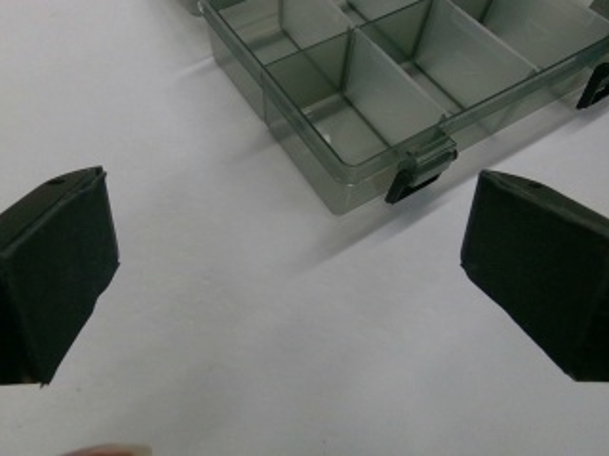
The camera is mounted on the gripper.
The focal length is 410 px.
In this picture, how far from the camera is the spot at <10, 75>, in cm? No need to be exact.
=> 22 cm
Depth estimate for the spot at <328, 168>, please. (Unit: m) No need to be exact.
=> 0.16 m
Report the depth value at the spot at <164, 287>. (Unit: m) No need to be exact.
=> 0.17 m
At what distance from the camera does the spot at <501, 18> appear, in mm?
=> 237 mm
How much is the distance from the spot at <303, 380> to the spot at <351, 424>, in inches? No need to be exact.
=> 1 in
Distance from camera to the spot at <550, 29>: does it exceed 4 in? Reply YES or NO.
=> YES
